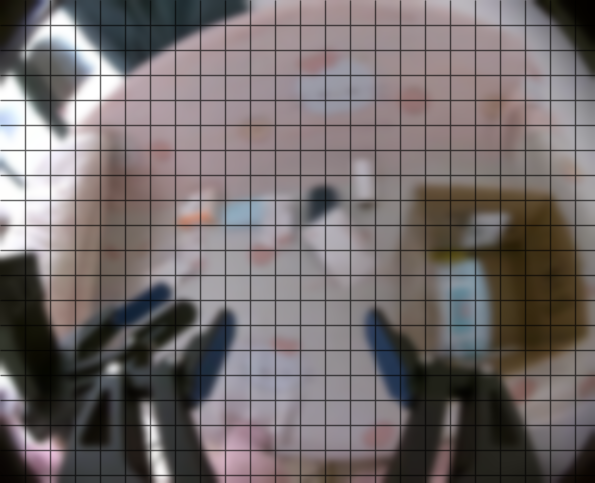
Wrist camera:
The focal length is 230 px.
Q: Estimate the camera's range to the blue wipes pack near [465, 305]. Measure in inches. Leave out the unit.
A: 11.1
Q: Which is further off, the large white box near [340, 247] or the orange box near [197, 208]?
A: orange box
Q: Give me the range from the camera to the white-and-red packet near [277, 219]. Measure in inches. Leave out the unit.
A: 18.5
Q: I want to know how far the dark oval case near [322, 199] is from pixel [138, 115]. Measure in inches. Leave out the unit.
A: 20.2
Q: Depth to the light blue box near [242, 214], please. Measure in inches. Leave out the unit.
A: 19.9
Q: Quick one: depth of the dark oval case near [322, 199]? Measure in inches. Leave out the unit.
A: 18.7
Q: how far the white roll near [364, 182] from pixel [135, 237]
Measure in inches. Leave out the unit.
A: 27.2
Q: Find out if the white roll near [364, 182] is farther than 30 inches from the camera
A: no
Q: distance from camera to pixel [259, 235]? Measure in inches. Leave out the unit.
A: 20.0
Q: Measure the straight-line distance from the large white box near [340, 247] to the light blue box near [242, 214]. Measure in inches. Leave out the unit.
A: 9.2
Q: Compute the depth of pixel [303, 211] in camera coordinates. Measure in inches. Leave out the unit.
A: 20.0
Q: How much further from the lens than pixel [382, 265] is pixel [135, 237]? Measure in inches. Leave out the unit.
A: 7.1
